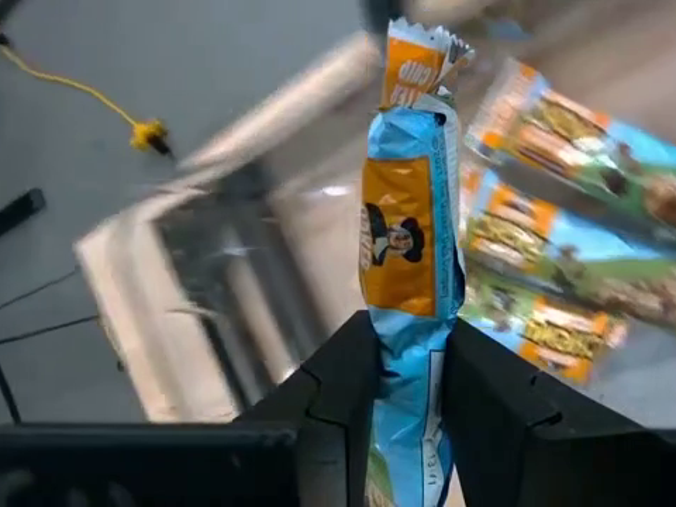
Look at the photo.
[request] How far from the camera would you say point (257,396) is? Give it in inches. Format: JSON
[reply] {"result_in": 11.9}
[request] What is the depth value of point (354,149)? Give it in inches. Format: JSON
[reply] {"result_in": 9.8}
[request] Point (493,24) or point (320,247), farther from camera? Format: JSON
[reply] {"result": "point (320,247)"}
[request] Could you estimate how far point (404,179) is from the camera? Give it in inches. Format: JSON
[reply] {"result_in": 3.1}
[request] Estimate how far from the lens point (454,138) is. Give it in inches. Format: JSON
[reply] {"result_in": 3.2}
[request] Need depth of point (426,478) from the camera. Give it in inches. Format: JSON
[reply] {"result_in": 3.6}
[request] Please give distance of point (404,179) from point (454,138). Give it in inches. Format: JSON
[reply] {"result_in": 0.5}
